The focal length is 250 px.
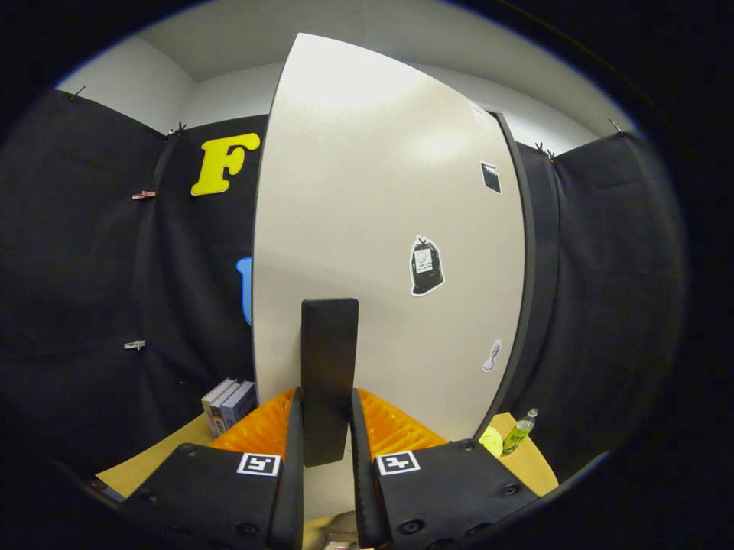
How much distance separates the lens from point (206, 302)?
0.742m

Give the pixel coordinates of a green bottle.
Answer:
[518, 431]

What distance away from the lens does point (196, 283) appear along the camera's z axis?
0.738 meters

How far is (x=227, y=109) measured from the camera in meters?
0.772

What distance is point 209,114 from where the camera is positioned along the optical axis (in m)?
0.765

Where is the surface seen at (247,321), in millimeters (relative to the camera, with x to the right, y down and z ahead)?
(-399, 182, 761)

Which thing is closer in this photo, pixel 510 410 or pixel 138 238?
pixel 138 238

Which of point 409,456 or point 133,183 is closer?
point 409,456

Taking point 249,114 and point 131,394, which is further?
point 249,114

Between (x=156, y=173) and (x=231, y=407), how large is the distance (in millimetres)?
1084

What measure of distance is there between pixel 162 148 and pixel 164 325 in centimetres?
92.8

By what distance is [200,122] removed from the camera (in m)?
0.760

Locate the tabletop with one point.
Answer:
(534, 458)

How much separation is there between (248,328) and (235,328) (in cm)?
4.7

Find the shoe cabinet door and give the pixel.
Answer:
[385, 228]

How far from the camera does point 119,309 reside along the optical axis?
56.6 centimetres

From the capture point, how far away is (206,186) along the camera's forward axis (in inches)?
29.53

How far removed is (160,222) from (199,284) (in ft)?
1.178

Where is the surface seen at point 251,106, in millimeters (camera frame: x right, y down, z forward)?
(-467, -879, 779)

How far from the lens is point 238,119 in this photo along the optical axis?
75.3 centimetres
